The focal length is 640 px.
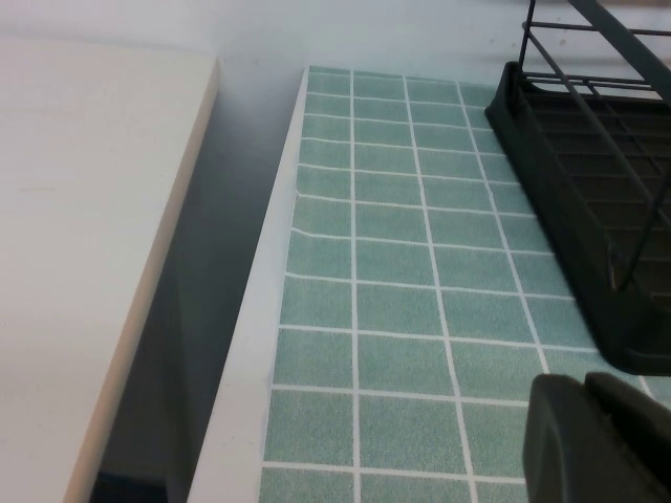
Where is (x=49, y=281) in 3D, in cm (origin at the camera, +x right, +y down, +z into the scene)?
(-16.1, 1.3, 35.9)

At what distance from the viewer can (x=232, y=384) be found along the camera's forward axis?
11.80 inches

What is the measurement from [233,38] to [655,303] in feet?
1.507

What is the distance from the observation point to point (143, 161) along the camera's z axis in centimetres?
47.1

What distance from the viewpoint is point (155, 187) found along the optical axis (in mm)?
449

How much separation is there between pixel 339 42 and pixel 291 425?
17.11 inches

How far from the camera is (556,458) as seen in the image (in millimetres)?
96

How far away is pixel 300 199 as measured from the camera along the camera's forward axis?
433mm

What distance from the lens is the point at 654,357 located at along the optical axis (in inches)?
12.87

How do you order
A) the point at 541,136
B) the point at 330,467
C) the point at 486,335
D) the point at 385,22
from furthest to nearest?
1. the point at 385,22
2. the point at 541,136
3. the point at 486,335
4. the point at 330,467

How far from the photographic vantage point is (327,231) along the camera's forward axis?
406 millimetres

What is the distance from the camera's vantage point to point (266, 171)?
69.8cm

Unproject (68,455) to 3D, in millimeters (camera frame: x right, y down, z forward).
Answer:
(-115, 84, 274)

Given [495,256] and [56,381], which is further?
[495,256]

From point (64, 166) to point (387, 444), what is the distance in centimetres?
31.3

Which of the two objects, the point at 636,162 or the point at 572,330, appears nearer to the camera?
the point at 572,330

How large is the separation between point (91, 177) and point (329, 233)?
17.6 cm

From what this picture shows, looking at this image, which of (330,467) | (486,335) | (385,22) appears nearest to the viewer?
(330,467)

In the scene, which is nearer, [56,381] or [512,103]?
[56,381]

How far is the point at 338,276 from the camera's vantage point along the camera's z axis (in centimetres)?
36.9

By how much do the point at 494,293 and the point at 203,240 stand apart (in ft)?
1.510

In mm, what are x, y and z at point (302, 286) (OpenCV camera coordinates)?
(-20, 16, 358)

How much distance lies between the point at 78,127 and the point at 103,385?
0.265 m
